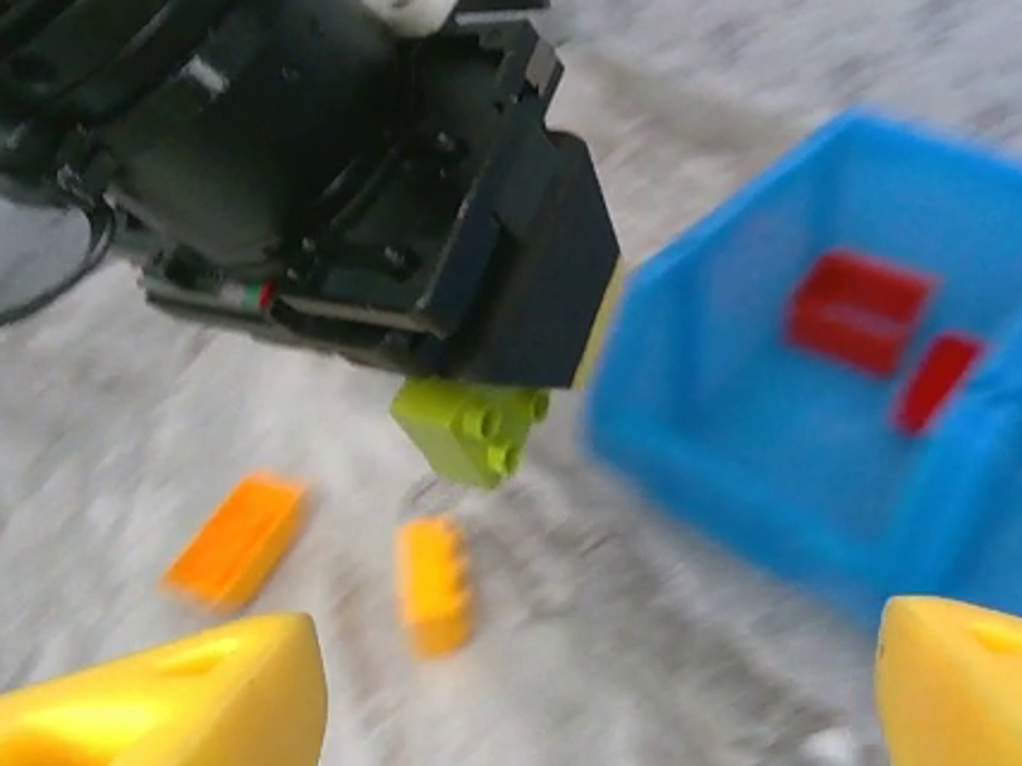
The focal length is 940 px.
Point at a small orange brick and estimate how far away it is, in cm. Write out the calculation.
Position in the image: (245, 539)
Edge pixels: (197, 599), (292, 482)
Size in pixels = √((292 - 197)² + (599 - 482)²) = 151 px
True size ≈ 6.5 cm
Depth = focal length · true size / size in pixels = 940 · 6.5 / 151 = 40.5 cm
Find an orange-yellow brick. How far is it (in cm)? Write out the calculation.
Position in the image: (432, 556)
Edge pixels: (431, 517), (438, 653)
Size in pixels = √((438 - 431)² + (653 - 517)²) = 136 px
True size ≈ 5.6 cm
Depth = focal length · true size / size in pixels = 940 · 5.6 / 136 = 38.7 cm
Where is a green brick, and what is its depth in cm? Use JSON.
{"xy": [470, 432], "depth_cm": 22.1}
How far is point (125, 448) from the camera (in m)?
0.487
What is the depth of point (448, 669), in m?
0.387
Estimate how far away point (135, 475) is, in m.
0.472
